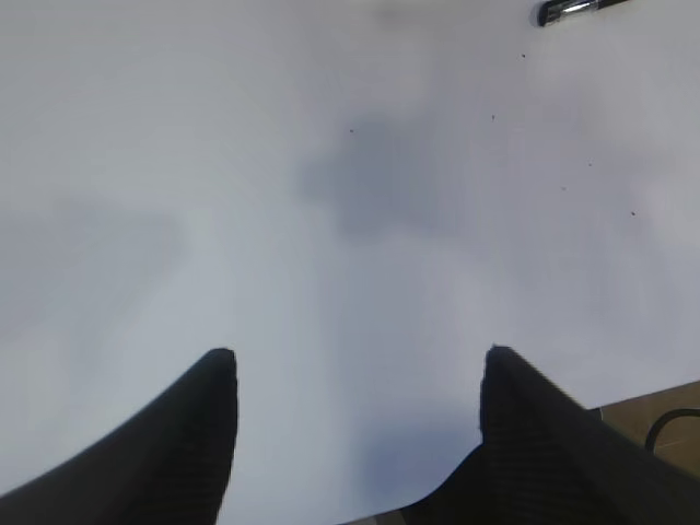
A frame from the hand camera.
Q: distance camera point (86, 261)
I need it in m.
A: Maybe 0.269 meters.
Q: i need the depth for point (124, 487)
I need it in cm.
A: Point (124, 487) sits about 6.9 centimeters away.
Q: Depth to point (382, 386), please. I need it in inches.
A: Point (382, 386) sits about 11.4 inches away.
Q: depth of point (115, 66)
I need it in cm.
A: Close to 27.6 centimeters.
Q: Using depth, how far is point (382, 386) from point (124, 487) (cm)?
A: Roughly 22.9 centimeters in a straight line.
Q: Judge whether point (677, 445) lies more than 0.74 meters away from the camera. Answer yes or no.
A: No.
